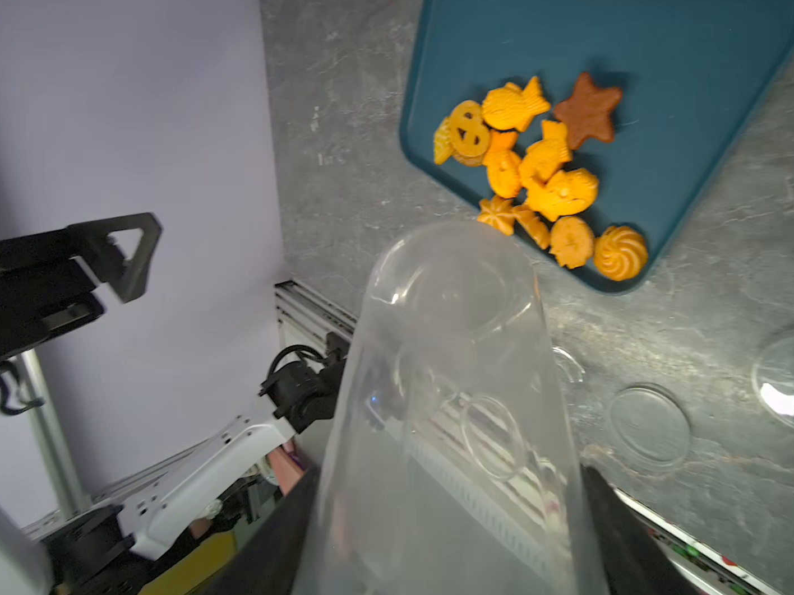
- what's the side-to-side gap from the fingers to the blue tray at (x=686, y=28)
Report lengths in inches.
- Right 6.2 inches.
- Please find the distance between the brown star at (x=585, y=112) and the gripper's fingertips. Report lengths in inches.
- 11.0 inches.
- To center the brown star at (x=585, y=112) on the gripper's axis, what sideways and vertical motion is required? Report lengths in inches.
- Right 4.1 inches / up 2.6 inches.
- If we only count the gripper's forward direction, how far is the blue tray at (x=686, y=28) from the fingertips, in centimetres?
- 23.4 centimetres.
